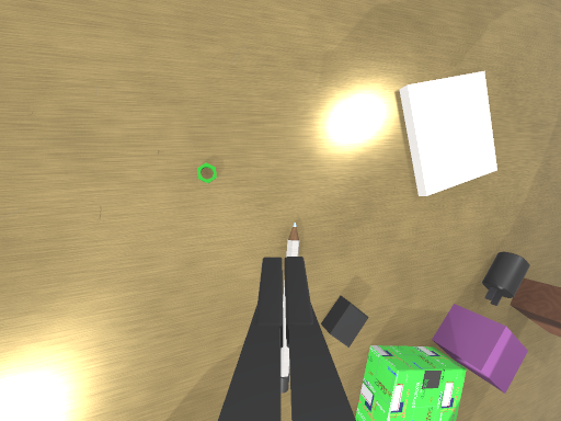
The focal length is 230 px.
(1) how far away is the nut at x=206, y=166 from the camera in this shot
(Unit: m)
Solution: 0.167
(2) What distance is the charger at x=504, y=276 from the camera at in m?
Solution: 0.256
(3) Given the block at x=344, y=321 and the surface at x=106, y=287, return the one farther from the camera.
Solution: block at x=344, y=321
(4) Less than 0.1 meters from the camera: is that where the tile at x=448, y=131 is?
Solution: no
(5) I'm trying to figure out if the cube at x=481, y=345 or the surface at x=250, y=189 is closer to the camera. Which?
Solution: surface at x=250, y=189
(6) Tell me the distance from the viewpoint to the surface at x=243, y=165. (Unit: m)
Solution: 0.182
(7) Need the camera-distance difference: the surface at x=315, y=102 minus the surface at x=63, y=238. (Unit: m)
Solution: 0.048
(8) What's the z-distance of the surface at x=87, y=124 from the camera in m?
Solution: 0.150
